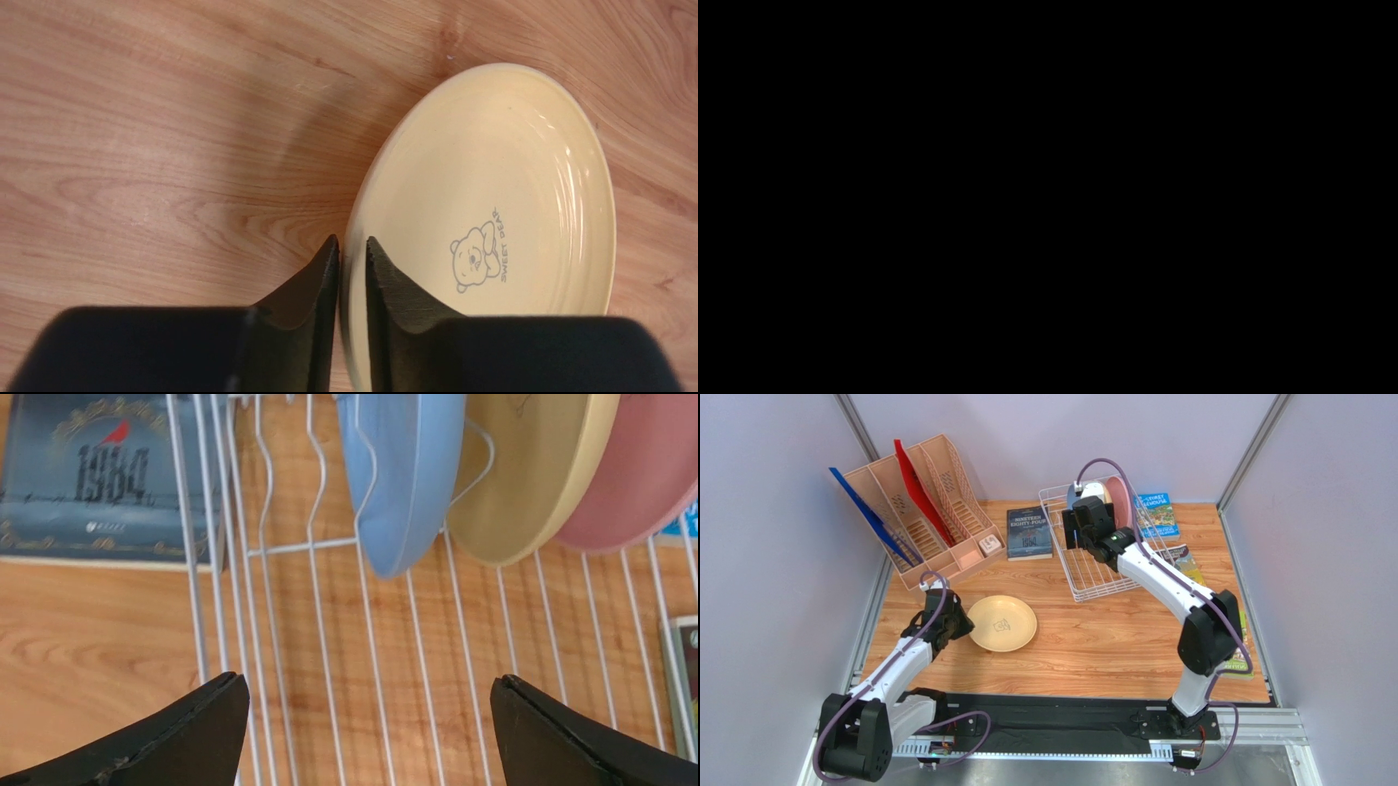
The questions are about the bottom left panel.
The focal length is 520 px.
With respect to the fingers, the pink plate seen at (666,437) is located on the right.
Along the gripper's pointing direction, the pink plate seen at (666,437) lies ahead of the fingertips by 133 mm.
